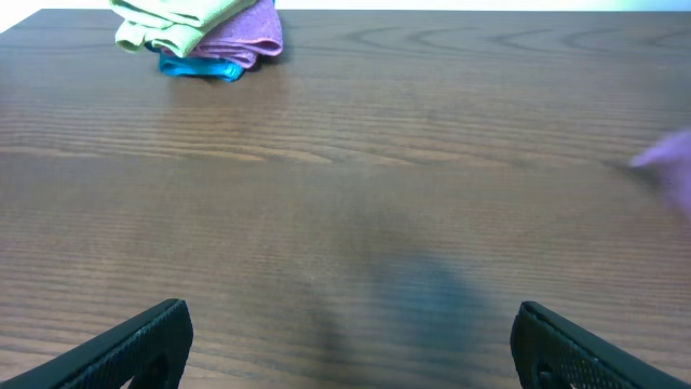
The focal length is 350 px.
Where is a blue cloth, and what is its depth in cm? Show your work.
Pixel: (176, 66)
Endpoints: (158, 60), (240, 75)
Apparent size = √((240 − 158)² + (75 − 60)²) = 83 px
True size ≈ 10.2 cm
Depth = focal length × true size ÷ apparent size = 350 × 10.2 ÷ 83 = 43.0 cm
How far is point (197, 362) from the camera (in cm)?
20.5
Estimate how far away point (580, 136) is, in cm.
33.5
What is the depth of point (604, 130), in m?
0.34
